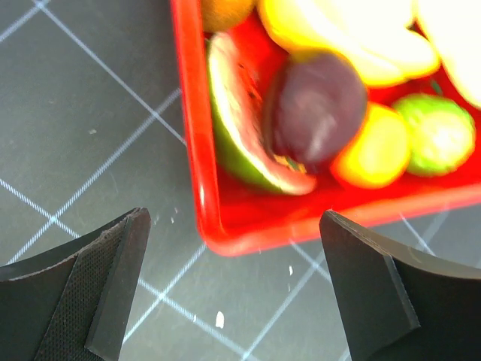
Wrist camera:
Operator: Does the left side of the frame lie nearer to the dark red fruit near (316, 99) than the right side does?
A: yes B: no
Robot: B
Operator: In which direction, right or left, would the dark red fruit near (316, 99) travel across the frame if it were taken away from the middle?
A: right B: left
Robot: A
